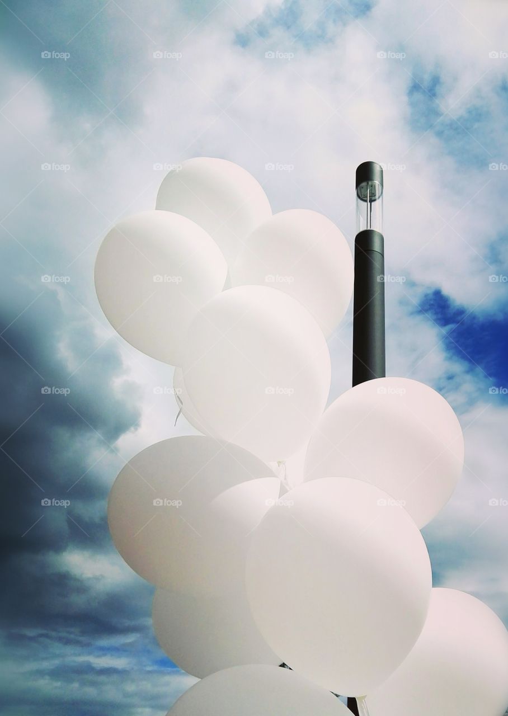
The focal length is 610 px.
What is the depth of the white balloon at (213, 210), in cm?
139.6
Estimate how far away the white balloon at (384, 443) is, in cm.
108.0
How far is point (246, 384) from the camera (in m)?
1.096
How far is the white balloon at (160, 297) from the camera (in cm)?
121.1
